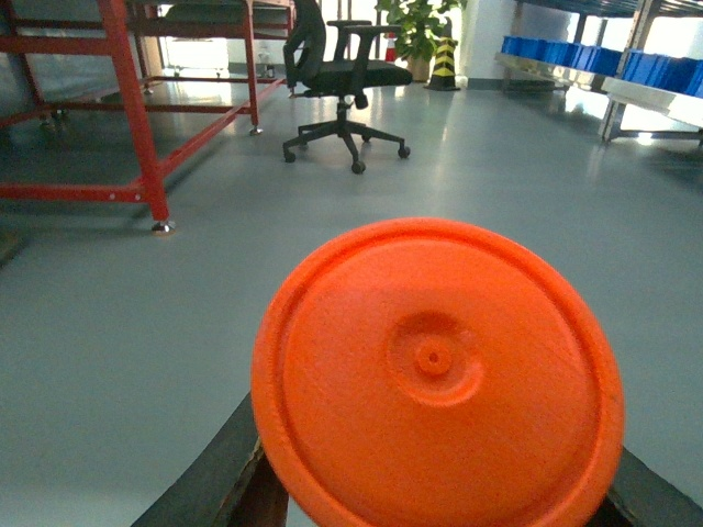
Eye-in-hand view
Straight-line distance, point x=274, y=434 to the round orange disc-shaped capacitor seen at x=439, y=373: 1 inch.
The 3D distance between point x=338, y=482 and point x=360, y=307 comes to 1 inch.
